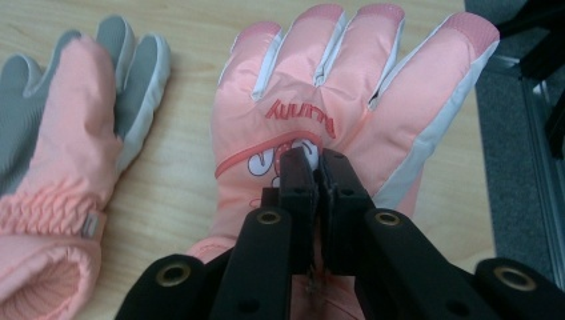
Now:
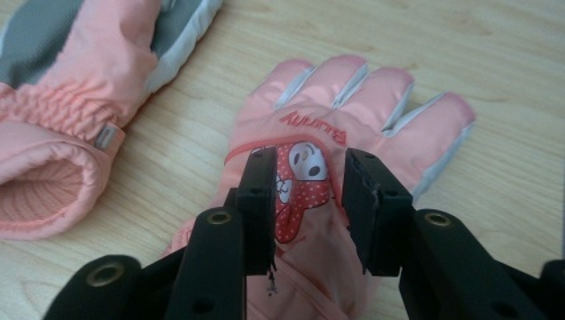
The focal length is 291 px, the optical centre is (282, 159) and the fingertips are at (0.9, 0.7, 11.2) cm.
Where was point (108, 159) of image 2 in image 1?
[97, 245]
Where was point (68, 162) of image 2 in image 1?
[64, 261]
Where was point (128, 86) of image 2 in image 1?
[102, 175]
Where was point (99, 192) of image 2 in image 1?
[95, 278]
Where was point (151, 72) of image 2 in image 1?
[119, 155]
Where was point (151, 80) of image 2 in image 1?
[120, 161]
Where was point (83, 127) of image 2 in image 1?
[68, 222]
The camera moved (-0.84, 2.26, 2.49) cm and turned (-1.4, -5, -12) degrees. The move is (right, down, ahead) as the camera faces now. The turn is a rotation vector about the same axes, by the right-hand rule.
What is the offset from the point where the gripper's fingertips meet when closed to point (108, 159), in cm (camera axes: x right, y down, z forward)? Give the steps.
Same point in image 1: (97, 245)
Lens distortion: small
Corrected for the turn = (97, 245) rotated by (1.4, 5, 12) degrees = (120, 198)
Parallax in y = 198 - 159 = 39 px
Pixels from centre = 198 - 159 = 39 px
Depth = (focal length * move down - pixels from centre * move ahead) / parallax = (291 * 2.26 - 39 * 2.49) / 39 = (657.66 - 97.11) / 39 = 560.55 / 39 = 14.4 cm
Right of the camera = (x - centre x) * depth / focal length = (108 - 282) * 14.4 / 291 = -8.6 cm
Down from the camera = (y - centre y) * depth / focal length = (159 - 159) * 14.4 / 291 = 0.0 cm
From the fingertips = (right, down, depth) - fingertips = (-8.6, 0.0, 14.4) - (0.9, 0.7, 11.2) = (-9.5, -0.7, 3.2) cm
Between the fingers? no
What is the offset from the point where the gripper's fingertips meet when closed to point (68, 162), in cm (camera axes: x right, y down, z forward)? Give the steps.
Same point in image 1: (64, 261)
Lens distortion: small
Corrected for the turn = (64, 261) rotated by (1.4, 5, 12) degrees = (88, 206)
Parallax in y = 206 - 162 = 44 px
Pixels from centre = 206 - 159 = 47 px
Depth = (focal length * move down - pixels from centre * move ahead) / parallax = (291 * 2.26 - 47 * 2.49) / 44 = (657.66 - 117.03) / 44 = 540.63 / 44 = 12.3 cm
Right of the camera = (x - centre x) * depth / focal length = (68 - 282) * 12.3 / 291 = -9.0 cm
Down from the camera = (y - centre y) * depth / focal length = (162 - 159) * 12.3 / 291 = 0.1 cm
From the fingertips = (right, down, depth) - fingertips = (-9.0, 0.1, 12.3) - (0.9, 0.7, 11.2) = (-9.9, -0.6, 1.1) cm
Between the fingers? no
